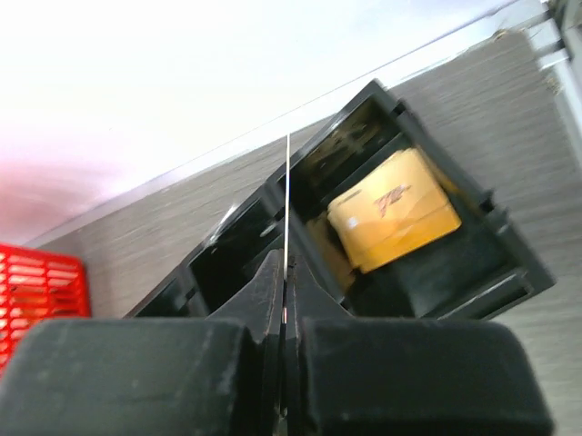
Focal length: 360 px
For the point at x=353, y=178 and the point at x=491, y=250, whose distance to the camera is larger?

The point at x=353, y=178.

How far would I have to move to get from the point at x=353, y=178 to the point at x=491, y=250 in a straight line?

13.4 centimeters.

i need the depth for the point at x=346, y=242

31.2 centimeters.

What's the depth to the point at x=476, y=204?

21.4 centimeters.

What distance separates the point at x=65, y=250 from the camera?

61.8 centimeters.

Compute the depth of the point at x=521, y=175 in camera coordinates.

27.1 centimeters.

Please report the distance between the lens and the point at x=54, y=388.

3.1 centimeters.

